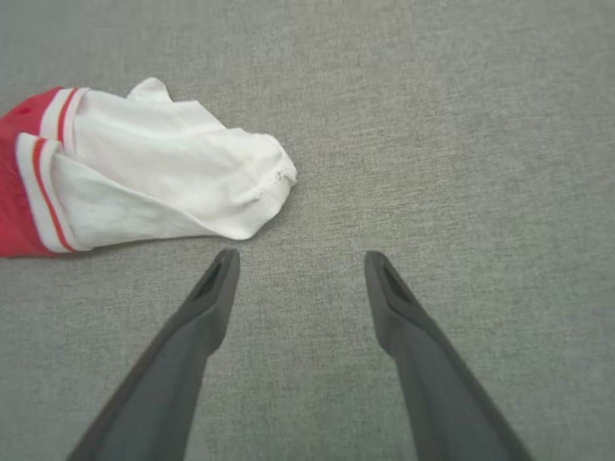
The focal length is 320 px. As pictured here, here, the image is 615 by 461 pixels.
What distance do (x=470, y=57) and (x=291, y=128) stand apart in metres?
0.10

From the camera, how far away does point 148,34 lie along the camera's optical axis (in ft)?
0.63

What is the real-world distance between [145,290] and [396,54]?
0.17 metres

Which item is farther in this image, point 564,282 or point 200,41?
point 200,41

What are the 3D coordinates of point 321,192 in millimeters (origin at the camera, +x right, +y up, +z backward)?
(6, 18, -149)

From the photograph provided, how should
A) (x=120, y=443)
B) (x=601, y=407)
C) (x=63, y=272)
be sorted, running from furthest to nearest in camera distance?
(x=63, y=272), (x=601, y=407), (x=120, y=443)

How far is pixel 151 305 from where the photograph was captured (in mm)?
147

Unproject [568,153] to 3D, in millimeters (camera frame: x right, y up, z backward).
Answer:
(114, 34, -140)

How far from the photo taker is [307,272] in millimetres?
141

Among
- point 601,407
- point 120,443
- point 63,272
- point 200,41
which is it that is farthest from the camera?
point 200,41

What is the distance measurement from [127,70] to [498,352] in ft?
0.80

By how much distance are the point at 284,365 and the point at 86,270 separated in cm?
11.3

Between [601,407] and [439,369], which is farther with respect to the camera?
[601,407]

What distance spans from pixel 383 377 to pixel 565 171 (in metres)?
0.12

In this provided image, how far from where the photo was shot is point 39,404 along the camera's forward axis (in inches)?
5.78

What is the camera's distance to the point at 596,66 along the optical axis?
150mm

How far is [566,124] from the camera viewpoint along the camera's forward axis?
0.14 meters

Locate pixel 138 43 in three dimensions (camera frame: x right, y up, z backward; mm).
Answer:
(-107, 120, -190)

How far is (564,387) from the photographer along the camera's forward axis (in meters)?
0.12

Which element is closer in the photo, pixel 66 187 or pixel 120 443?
pixel 120 443

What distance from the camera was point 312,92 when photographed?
0.16m

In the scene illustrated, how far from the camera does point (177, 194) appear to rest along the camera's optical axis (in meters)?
0.14

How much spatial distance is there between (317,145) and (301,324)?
85 mm
